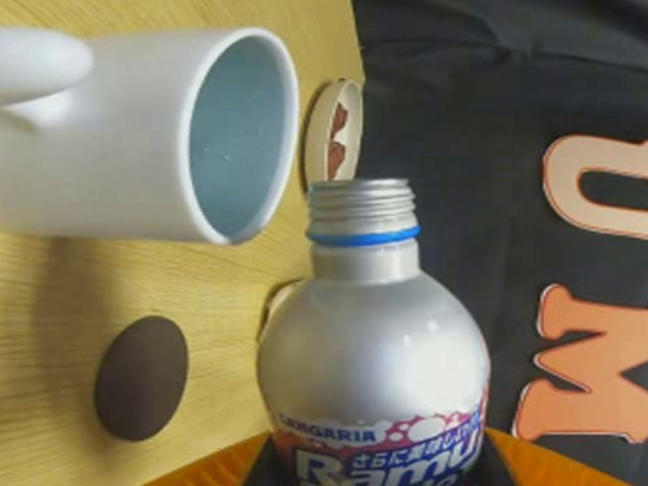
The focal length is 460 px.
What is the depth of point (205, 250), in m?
0.309
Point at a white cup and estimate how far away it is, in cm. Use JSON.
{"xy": [120, 134], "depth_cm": 8.6}
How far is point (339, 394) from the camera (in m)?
0.102
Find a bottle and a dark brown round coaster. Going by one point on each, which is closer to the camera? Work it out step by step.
Bottle: at (372, 358), depth: about 10.2 cm
Dark brown round coaster: at (139, 386), depth: about 24.1 cm
Comparison: 10.2 < 24.1
Closer: bottle
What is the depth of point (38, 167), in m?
0.089
